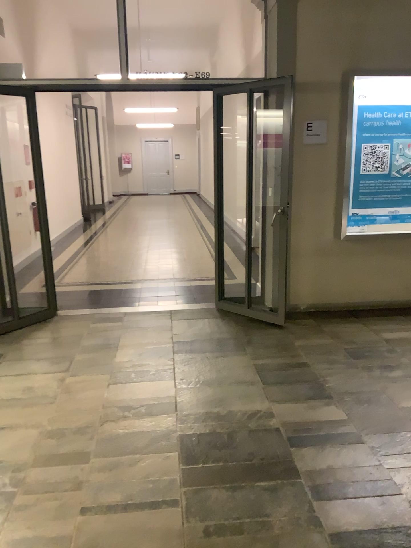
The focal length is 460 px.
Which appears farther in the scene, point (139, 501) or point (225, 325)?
point (225, 325)

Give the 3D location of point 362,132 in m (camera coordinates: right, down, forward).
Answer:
(1.45, -1.25, 4.23)

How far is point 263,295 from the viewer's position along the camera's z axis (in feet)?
14.1

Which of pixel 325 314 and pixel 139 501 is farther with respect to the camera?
pixel 325 314

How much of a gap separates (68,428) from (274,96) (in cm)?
290

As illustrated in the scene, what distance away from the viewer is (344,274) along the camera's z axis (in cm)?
453

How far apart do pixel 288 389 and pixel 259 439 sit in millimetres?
604

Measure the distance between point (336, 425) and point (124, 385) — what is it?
4.56 ft

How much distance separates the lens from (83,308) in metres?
4.60

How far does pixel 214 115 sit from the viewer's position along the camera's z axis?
4145 millimetres

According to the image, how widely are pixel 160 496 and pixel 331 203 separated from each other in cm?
302

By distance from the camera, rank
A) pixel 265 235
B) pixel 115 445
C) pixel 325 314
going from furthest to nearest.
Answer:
1. pixel 325 314
2. pixel 265 235
3. pixel 115 445

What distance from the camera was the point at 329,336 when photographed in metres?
3.96

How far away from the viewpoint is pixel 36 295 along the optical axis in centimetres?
440

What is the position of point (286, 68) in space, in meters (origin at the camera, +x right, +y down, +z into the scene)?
(0.71, -1.73, 3.97)

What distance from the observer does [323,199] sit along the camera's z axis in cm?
426

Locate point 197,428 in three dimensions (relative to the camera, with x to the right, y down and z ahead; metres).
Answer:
(-0.04, 0.91, 2.61)

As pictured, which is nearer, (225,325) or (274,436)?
(274,436)

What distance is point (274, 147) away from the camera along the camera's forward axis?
3.82 metres

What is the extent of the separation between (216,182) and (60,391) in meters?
2.33

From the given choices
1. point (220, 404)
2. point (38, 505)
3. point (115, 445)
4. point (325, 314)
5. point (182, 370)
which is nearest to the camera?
point (38, 505)

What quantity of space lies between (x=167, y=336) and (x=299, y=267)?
1.49 metres

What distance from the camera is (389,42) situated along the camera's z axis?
4.05 metres
